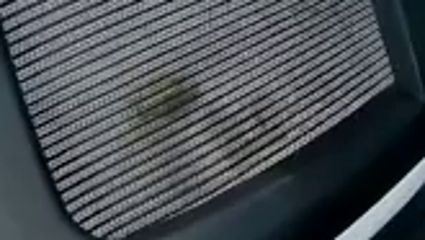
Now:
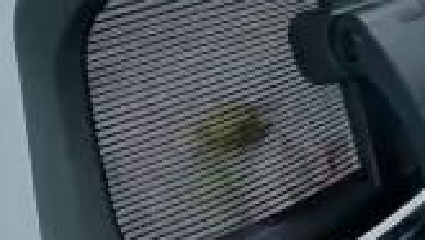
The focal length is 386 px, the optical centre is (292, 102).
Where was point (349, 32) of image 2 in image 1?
moved
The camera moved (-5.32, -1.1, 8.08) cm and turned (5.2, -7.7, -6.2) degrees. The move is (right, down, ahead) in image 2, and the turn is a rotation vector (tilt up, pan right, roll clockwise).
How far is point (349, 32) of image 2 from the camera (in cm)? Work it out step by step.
In image 1: it moved, so can't triangulate
Depth ≈ 15.7 cm
